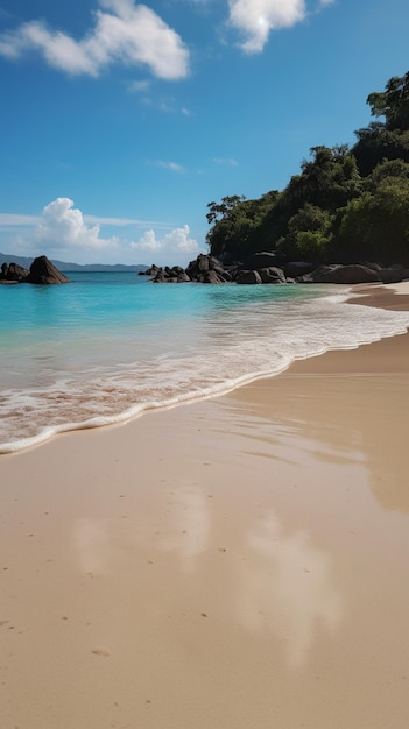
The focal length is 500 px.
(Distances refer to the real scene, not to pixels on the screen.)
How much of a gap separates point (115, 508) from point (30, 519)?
443 mm

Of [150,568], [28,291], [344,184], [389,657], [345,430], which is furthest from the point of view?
[344,184]

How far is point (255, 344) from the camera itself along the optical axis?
10.3m

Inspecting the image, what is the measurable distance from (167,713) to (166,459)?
2215 millimetres

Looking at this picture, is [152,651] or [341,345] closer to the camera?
[152,651]

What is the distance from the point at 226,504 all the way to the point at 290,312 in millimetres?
16187

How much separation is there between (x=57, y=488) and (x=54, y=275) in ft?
213

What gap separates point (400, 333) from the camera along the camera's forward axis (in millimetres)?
11133

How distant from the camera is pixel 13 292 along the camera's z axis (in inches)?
1651

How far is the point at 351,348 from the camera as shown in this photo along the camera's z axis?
9.34m

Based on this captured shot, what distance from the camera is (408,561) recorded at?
2.18 metres

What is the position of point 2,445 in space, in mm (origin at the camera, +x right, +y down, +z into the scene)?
(-1547, 622, 3867)

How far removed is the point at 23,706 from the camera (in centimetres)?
143

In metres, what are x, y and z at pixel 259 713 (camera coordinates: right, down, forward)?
(0.15, 0.97, 1.40)

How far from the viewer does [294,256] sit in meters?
65.2

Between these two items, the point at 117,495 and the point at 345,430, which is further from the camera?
the point at 345,430

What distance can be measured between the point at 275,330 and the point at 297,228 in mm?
56591

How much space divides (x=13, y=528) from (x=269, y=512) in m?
1.32

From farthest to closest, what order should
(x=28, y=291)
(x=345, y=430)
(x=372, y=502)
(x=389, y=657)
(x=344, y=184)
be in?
(x=344, y=184) → (x=28, y=291) → (x=345, y=430) → (x=372, y=502) → (x=389, y=657)

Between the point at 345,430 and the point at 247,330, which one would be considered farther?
the point at 247,330

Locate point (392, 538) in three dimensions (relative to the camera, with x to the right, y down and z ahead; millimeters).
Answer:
(888, 825, 2385)

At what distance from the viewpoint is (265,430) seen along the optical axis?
14.2 feet

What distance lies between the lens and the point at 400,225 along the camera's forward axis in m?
51.6
